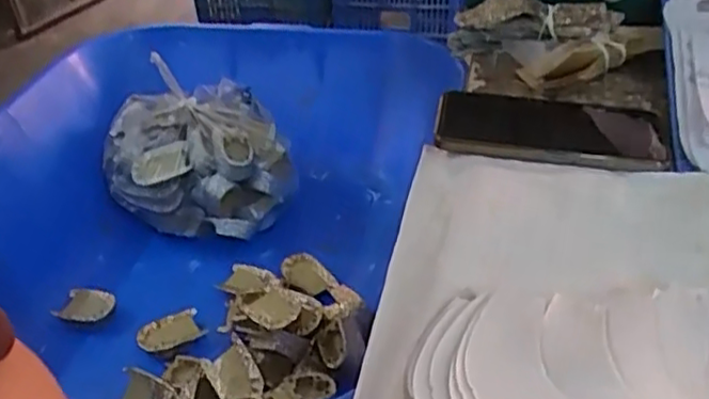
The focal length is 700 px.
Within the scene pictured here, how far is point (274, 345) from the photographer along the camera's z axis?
61.5 centimetres

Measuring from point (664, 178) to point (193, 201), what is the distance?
19.76 inches

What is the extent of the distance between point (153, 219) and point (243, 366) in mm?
288

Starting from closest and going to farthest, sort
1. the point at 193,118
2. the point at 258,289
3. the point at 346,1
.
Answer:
the point at 258,289 → the point at 193,118 → the point at 346,1

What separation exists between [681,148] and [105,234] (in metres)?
0.640

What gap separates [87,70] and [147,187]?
19.8 cm

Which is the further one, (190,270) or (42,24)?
(42,24)

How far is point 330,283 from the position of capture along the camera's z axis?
729 mm

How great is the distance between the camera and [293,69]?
931mm

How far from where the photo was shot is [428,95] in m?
0.783

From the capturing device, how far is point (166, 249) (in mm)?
829

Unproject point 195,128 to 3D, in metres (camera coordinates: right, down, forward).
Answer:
(-0.177, -0.079, 0.786)

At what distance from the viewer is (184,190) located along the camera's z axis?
0.789m

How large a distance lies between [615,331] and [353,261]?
0.472 m

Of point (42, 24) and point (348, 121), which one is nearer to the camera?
point (348, 121)

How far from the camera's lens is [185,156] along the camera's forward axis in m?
0.775

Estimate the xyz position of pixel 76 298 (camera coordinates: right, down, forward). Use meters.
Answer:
(-0.296, 0.105, 0.748)

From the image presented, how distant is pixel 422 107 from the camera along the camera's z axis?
2.611 ft

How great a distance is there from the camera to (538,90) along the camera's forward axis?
1.848ft

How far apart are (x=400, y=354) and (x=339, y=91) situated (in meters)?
0.591

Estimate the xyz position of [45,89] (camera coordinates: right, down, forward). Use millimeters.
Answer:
(-379, -136, 863)

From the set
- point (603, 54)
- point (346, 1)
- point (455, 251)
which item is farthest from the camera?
point (346, 1)

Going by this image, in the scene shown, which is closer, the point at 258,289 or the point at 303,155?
the point at 258,289
